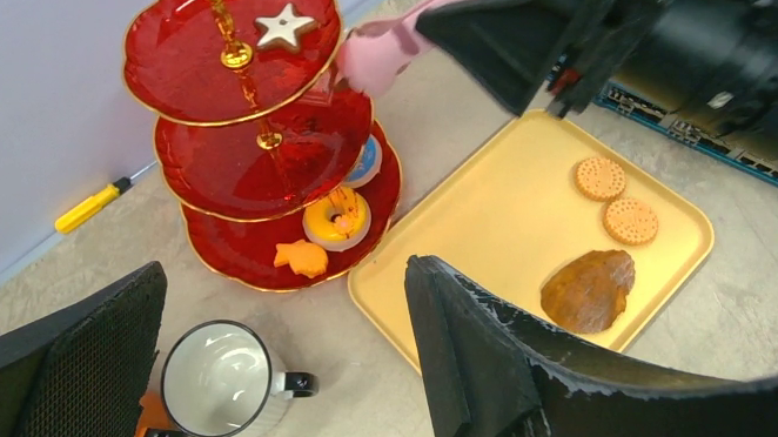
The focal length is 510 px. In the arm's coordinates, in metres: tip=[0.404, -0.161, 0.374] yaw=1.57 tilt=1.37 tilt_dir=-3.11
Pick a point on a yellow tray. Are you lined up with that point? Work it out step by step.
Yellow tray: at (504, 221)
Where the gripper would land, going straight down: (367, 412)
Offset right in the image ≈ 0.148 m
Offset up in the image ≈ 0.175 m
Image right, in the arm's axes = (cos(yaw), sin(yaw)) = (cos(1.57), sin(1.57)) = (0.001, 1.000)
Image up, in the arm's axes = (-sin(yaw), cos(yaw)) = (-1.000, 0.001)
Move = offset right × image right + offset up × image up = 0.148 × (0.001, 1.000) + 0.175 × (-1.000, 0.001) = (-0.175, 0.148) m
Target = tip + move = (0.404, -0.161) + (-0.175, 0.148) = (0.229, -0.013) m
Length of the move = √((-0.175)² + 0.148²) = 0.229 m
Lined up (within 0.02 m)? 0.229 ≥ 0.02, so no
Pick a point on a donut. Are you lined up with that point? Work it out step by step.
Donut: at (339, 215)
Where the gripper would land, going straight down: (367, 412)
Offset right in the image ≈ -0.018 m
Offset up in the image ≈ 0.177 m
Image right, in the arm's axes = (cos(yaw), sin(yaw)) = (cos(1.57), sin(1.57)) = (0.001, 1.000)
Image up, in the arm's axes = (-sin(yaw), cos(yaw)) = (-1.000, 0.001)
Move = offset right × image right + offset up × image up = -0.018 × (0.001, 1.000) + 0.177 × (-1.000, 0.001) = (-0.177, -0.018) m
Target = tip + move = (0.404, -0.161) + (-0.177, -0.018) = (0.227, -0.179) m
Length of the move = √((-0.177)² + (-0.018)²) = 0.178 m
Lined up (within 0.02 m)? 0.178 ≥ 0.02, so no
